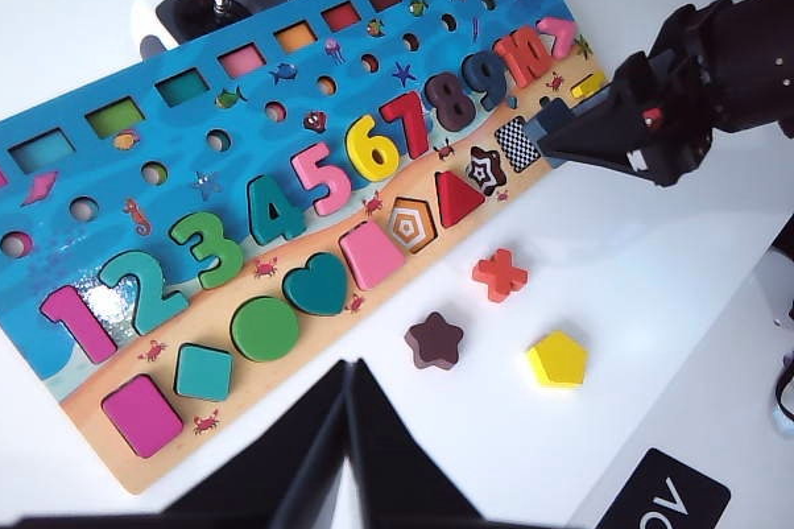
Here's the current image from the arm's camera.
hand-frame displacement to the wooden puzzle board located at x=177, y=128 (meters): left: 0.110, up: 0.009 and forward: 0.197
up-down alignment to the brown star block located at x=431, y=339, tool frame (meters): down: 0.109
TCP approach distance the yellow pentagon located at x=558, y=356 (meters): 0.199
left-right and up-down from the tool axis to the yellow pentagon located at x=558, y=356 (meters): right: 0.106 and down: 0.129
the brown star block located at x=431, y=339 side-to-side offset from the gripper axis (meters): right: 0.027
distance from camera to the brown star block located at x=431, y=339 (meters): 0.348
